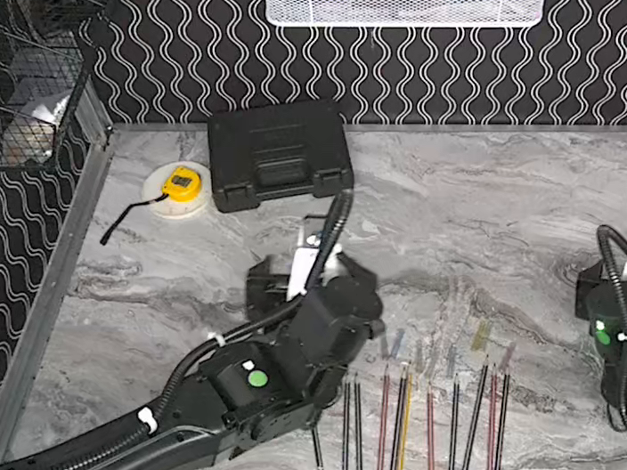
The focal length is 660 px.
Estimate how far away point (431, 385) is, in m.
0.919
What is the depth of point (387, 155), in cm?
119.5
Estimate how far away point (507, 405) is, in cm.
90.3
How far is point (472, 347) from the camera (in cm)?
95.7
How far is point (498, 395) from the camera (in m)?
0.910
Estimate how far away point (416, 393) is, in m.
0.912
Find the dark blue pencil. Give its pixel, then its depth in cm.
(397, 428), 87.9 cm
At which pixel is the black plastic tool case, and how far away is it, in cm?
(256, 153), 111.8 cm
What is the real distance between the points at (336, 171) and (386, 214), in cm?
11.1
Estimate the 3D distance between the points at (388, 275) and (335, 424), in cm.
24.5
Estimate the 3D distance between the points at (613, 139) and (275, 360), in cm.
85.0
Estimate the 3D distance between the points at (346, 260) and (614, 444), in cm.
48.6
